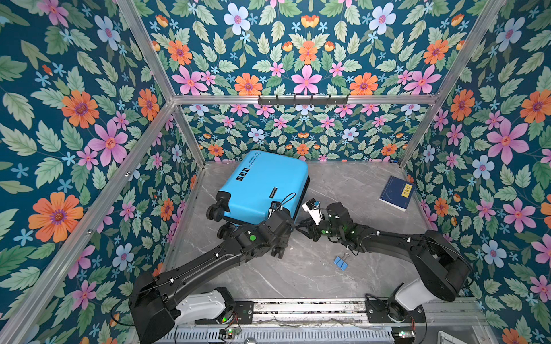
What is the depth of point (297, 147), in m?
1.184
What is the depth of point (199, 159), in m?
1.209
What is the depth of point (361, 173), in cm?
117.4
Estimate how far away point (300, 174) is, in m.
0.910
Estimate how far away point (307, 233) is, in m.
0.800
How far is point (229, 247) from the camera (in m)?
0.497
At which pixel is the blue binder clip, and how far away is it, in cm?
(341, 263), 84.7 cm
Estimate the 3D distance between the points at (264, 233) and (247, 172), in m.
0.384
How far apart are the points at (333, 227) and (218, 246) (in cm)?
39.5
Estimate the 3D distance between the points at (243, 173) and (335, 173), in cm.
53.4
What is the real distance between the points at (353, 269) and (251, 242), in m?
0.529
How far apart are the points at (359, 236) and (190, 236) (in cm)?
73.1
